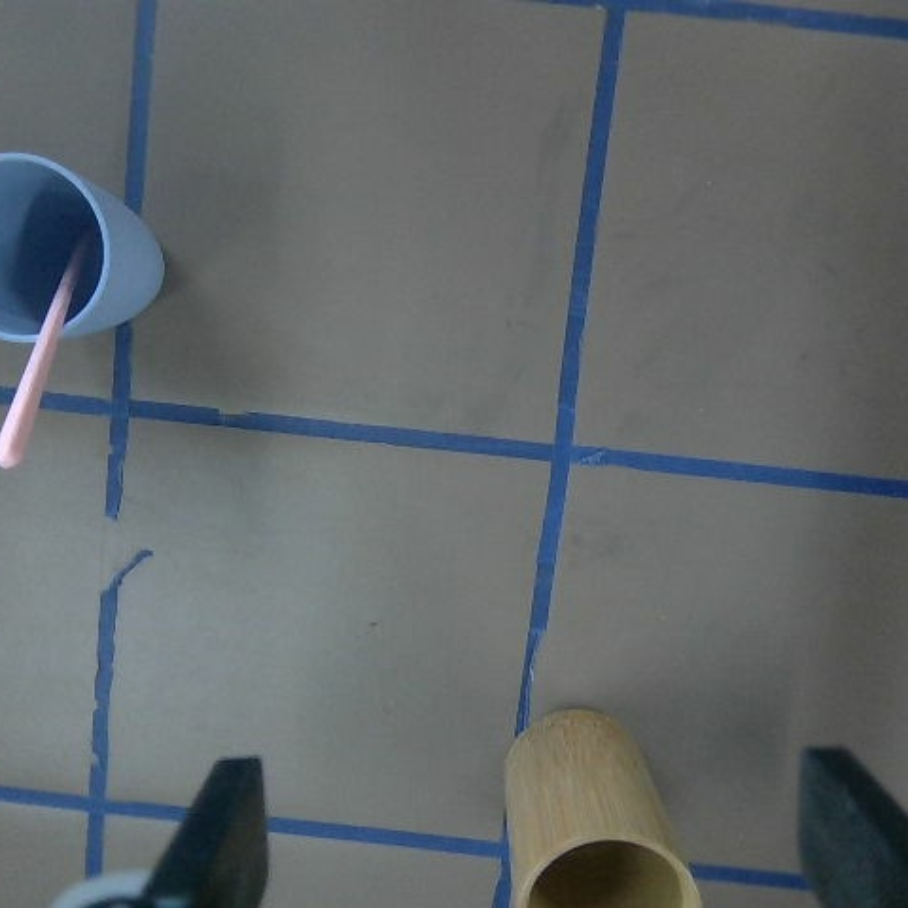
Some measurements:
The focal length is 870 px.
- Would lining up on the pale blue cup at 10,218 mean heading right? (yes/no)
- no
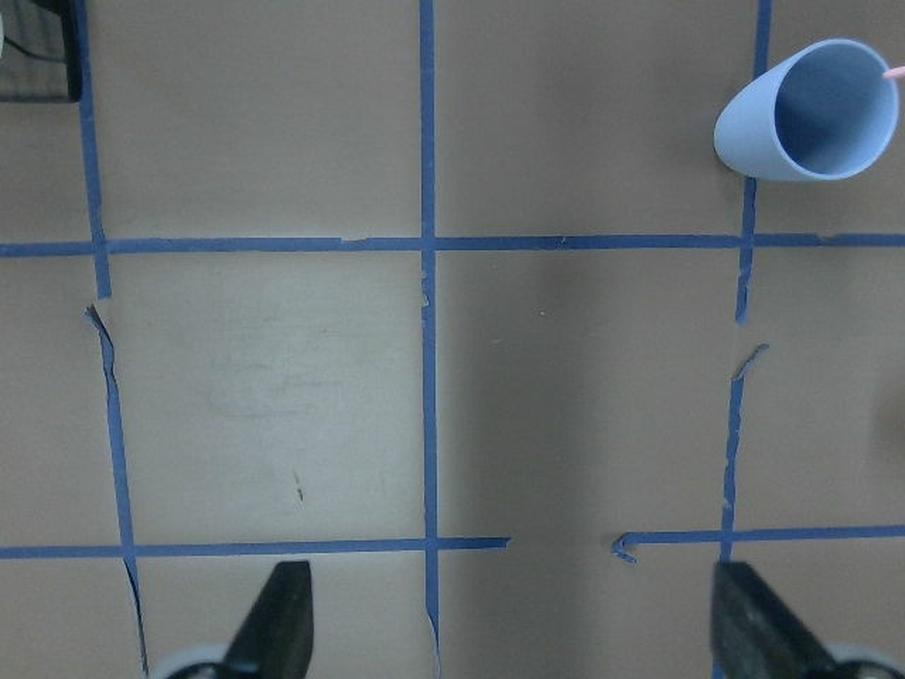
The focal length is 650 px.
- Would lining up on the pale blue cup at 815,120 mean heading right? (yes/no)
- yes
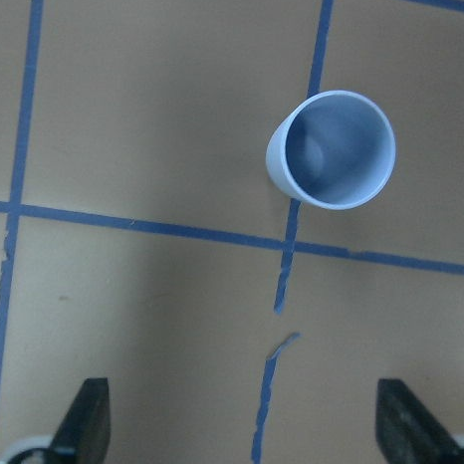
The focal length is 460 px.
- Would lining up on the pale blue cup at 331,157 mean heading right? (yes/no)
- yes
